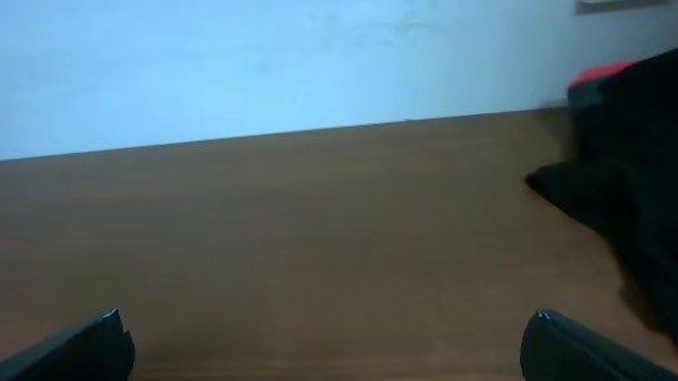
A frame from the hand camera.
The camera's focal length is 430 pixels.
How much distance separates the camera from the point at 304,59, in cm? Format: JSON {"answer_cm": 57.2}
Range to the point at 519,177, in cm? Format: JSON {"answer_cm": 46.6}
Can you tell how far the point at 340,297 is from the camera, in cm? Format: JSON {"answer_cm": 33.6}
